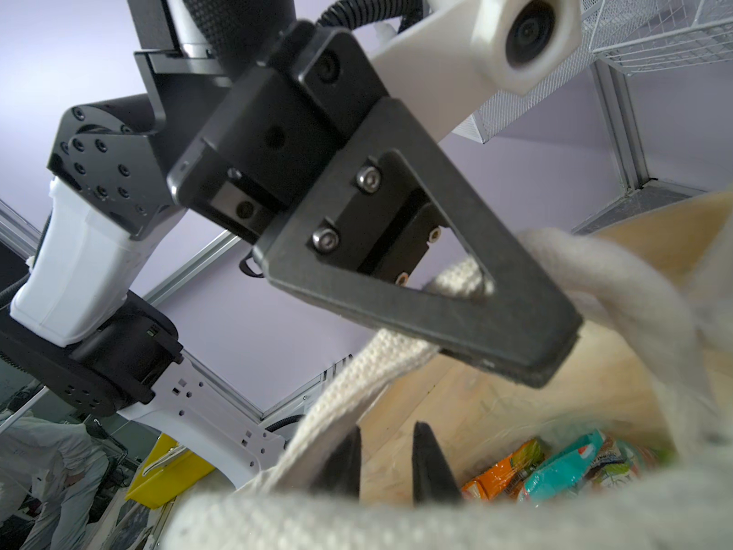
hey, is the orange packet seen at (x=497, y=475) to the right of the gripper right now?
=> yes
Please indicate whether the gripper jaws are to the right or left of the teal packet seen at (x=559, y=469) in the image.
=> left
